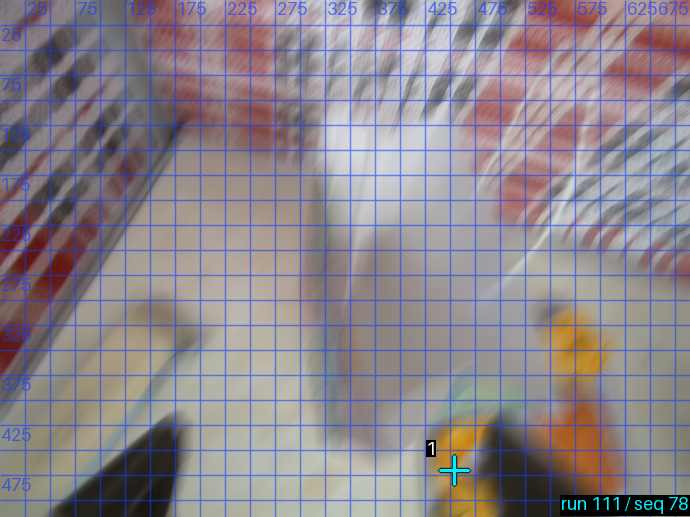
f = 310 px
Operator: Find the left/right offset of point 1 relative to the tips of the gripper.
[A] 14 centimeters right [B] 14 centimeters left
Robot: A
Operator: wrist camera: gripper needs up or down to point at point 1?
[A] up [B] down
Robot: B
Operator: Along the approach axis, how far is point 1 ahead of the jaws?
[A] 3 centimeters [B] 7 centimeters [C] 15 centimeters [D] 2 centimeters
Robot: C
